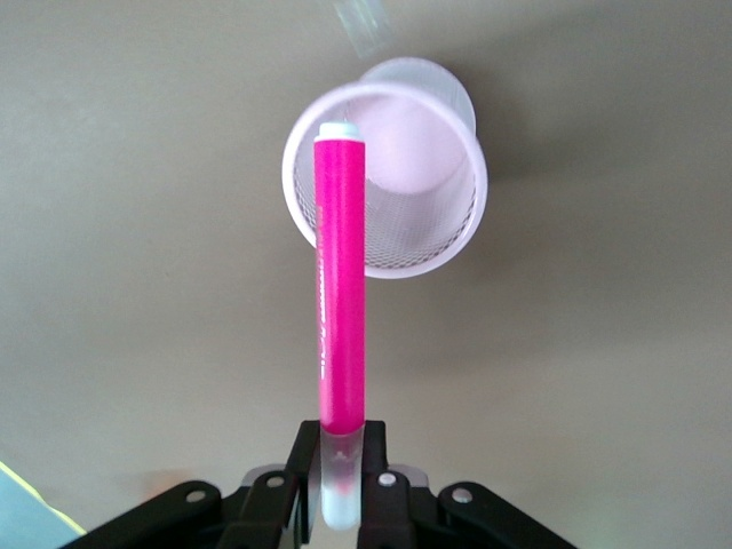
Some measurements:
the pink marker at <340, 299> distance from lens (centimetres): 13.1
